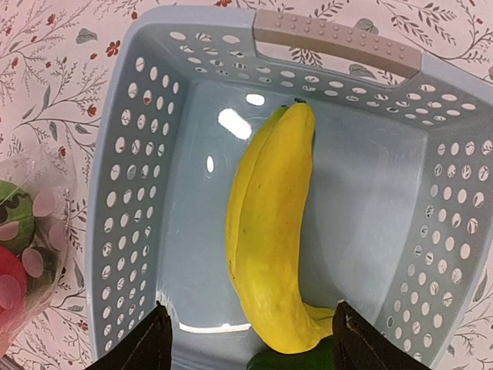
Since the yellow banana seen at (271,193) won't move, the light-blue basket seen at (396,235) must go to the left in the image to meet it.
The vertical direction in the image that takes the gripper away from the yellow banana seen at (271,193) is down.
